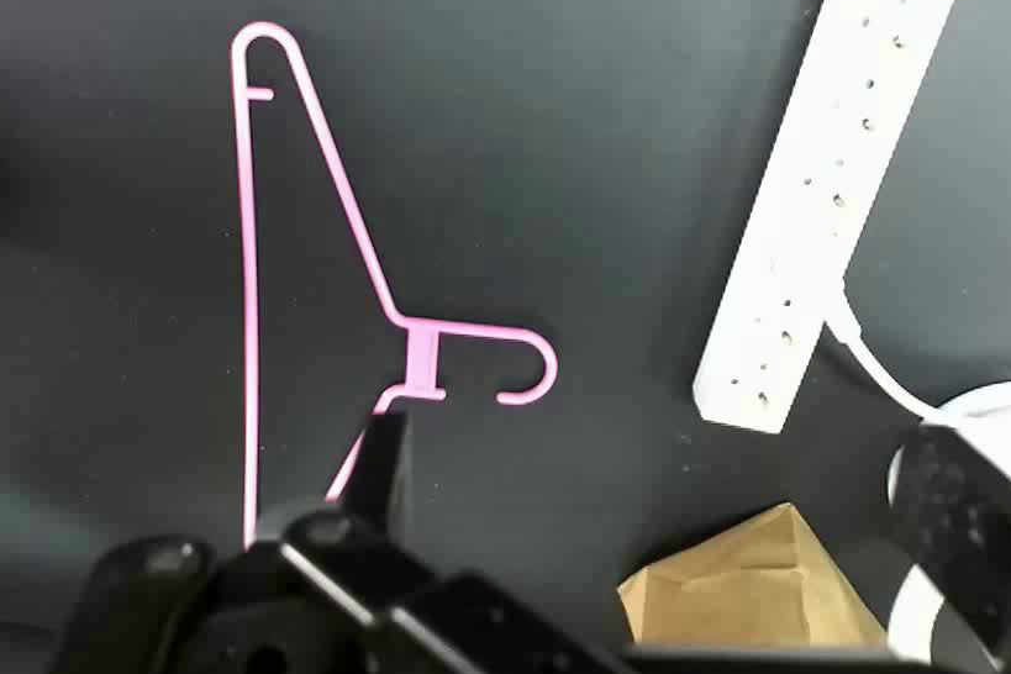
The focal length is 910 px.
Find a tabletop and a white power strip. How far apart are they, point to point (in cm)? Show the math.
Tabletop: pixel (565, 149), depth ≈ 51.8 cm
White power strip: pixel (831, 162), depth ≈ 49.1 cm
Difference across the image ≈ 14.2 cm
Depth difference = 51.8 − 49.1 = 2.7 cm
Distance = √(difference across the image² + depth difference²) = √(14.2² + 2.7²) = 14.5 cm
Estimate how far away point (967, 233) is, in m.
0.528
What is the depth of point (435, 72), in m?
0.503
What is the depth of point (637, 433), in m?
0.599
